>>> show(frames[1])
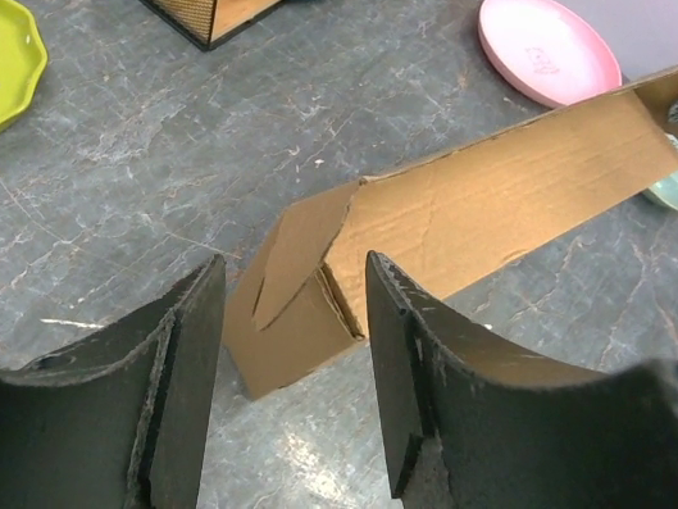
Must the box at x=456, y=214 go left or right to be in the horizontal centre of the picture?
Left.
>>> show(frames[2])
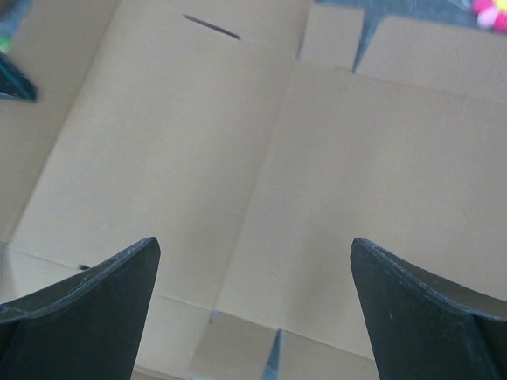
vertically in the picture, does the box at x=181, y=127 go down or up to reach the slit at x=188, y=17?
Up.
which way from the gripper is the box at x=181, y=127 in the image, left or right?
Left.
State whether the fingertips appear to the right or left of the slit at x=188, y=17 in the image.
Right.
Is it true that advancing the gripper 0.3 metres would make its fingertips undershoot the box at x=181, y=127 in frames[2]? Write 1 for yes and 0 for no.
0
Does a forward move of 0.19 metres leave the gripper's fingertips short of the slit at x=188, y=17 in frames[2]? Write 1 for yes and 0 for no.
1
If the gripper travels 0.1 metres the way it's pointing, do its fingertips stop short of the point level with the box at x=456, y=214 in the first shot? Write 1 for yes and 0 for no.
0
